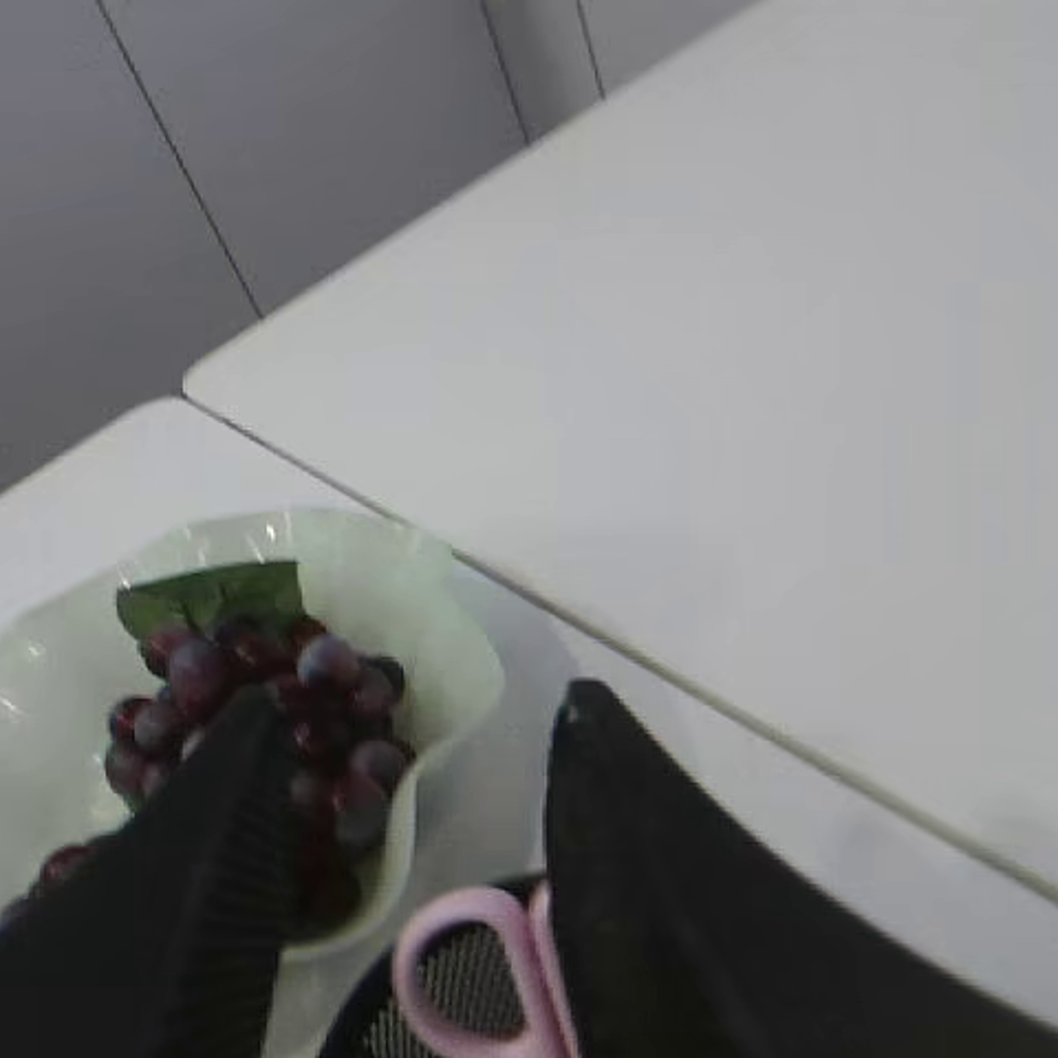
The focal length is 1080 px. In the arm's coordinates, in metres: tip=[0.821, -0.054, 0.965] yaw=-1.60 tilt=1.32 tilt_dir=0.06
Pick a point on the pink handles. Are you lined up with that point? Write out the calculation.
Pink handles: at (470, 970)
Going straight down, the gripper lands at: (560, 1009)
Offset right in the picture ≈ -0.016 m
Offset up in the picture ≈ 0.014 m
Picture right, in the arm's axes = (cos(yaw), sin(yaw)) = (cos(-1.60), sin(-1.60)) = (-0.029, -1.000)
Picture up, in the arm's axes = (-sin(yaw), cos(yaw)) = (1.000, -0.029)
Move = offset right × picture right + offset up × picture up = -0.016 × (-0.029, -1.000) + 0.014 × (1.000, -0.029) = (0.014, 0.016) m
Target = tip + move = (0.821, -0.054) + (0.014, 0.016) = (0.835, -0.038) m
Length of the move = √(0.014² + 0.016²) = 0.021 m
Lined up (within 0.02 m)? 0.021 ≥ 0.02, so no
